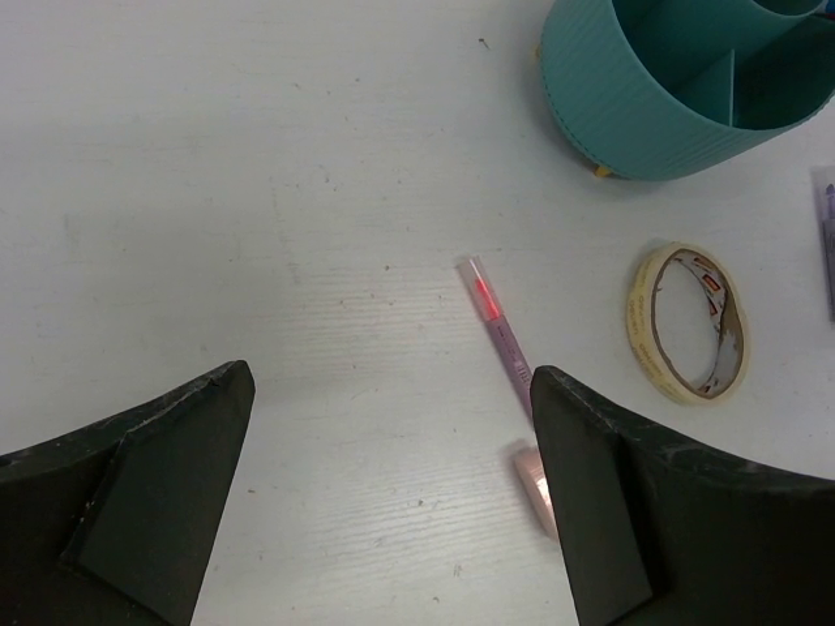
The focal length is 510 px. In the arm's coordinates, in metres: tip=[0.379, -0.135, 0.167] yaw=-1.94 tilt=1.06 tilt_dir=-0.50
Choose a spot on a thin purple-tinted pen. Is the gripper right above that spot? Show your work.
Thin purple-tinted pen: at (471, 268)
Spot straight below the gripper: (340, 386)
Error right in the image ≈ 0.076 m
Error up in the image ≈ 0.071 m
Image right, in the arm's axes = (cos(yaw), sin(yaw)) = (cos(-1.94), sin(-1.94)) = (-0.361, -0.933)
Image up, in the arm's axes = (-sin(yaw), cos(yaw)) = (0.933, -0.361)
Move = error right × image right + error up × image up = 0.076 × (-0.361, -0.933) + 0.071 × (0.933, -0.361) = (0.039, -0.097) m
Target = tip + move = (0.379, -0.135) + (0.039, -0.097) = (0.418, -0.232) m
Distance to move = √(0.039² + (-0.097)²) = 0.105 m
Lined up (within 0.02 m)? 0.105 ≥ 0.02, so no
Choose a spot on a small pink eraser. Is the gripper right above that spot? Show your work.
Small pink eraser: at (529, 462)
Spot straight below the gripper: (340, 386)
Error right in the image ≈ 0.106 m
Error up in the image ≈ -0.042 m
Image right, in the arm's axes = (cos(yaw), sin(yaw)) = (cos(-1.94), sin(-1.94)) = (-0.361, -0.933)
Image up, in the arm's axes = (-sin(yaw), cos(yaw)) = (0.933, -0.361)
Move = error right × image right + error up × image up = 0.106 × (-0.361, -0.933) + (-0.042) × (0.933, -0.361) = (-0.077, -0.084) m
Target = tip + move = (0.379, -0.135) + (-0.077, -0.084) = (0.302, -0.219) m
Distance to move = √((-0.077)² + (-0.084)²) = 0.114 m
Lined up (within 0.02 m)? 0.114 ≥ 0.02, so no
